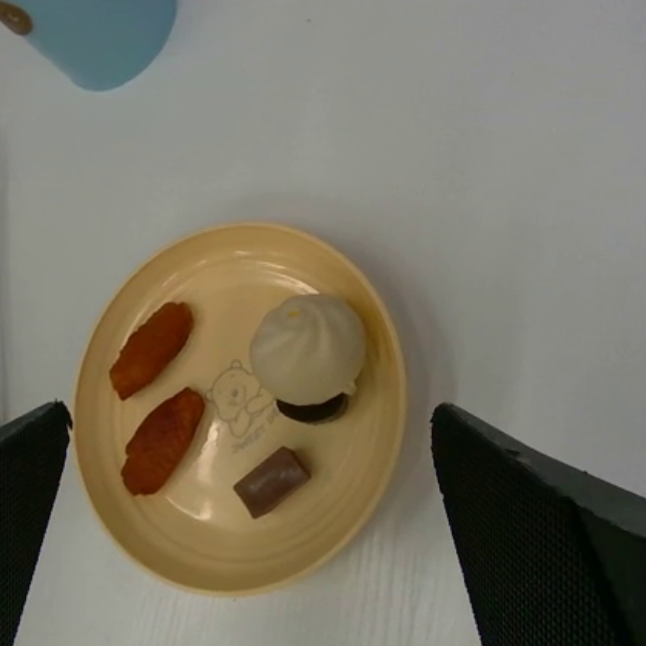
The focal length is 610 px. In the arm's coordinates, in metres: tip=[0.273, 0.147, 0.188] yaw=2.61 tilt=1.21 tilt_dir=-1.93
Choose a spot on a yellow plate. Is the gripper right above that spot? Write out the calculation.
Yellow plate: pixel (190, 532)
Going straight down, the gripper lands at: (384, 460)
Offset right in the image: about -0.113 m
Offset up in the image: about -0.034 m
Image right, in the arm's axes = (cos(yaw), sin(yaw)) = (cos(2.61), sin(2.61)) = (-0.862, 0.507)
Image up, in the arm's axes = (-sin(yaw), cos(yaw)) = (-0.507, -0.862)
Move = offset right * image right + offset up * image up = -0.113 * (-0.862, 0.507) + (-0.034) * (-0.507, -0.862) = (0.115, -0.028) m
New position = tip + move = (0.273, 0.147) + (0.115, -0.028) = (0.388, 0.119) m
Distance to move = sqrt(0.115^2 + (-0.028)^2) = 0.118 m
Lined up (within 0.02 m)? 0.118 >= 0.02, so no
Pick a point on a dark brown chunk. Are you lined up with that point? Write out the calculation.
Dark brown chunk: pixel (279, 477)
Going straight down, the gripper lands at: (384, 460)
Offset right in the image: about -0.053 m
Offset up in the image: about -0.006 m
Image right, in the arm's axes = (cos(yaw), sin(yaw)) = (cos(2.61), sin(2.61)) = (-0.862, 0.507)
Image up, in the arm's axes = (-sin(yaw), cos(yaw)) = (-0.507, -0.862)
Move = offset right * image right + offset up * image up = -0.053 * (-0.862, 0.507) + (-0.006) * (-0.507, -0.862) = (0.049, -0.022) m
New position = tip + move = (0.273, 0.147) + (0.049, -0.022) = (0.322, 0.125) m
Distance to move = sqrt(0.049^2 + (-0.022)^2) = 0.054 m
Lined up (within 0.02 m)? 0.054 >= 0.02, so no
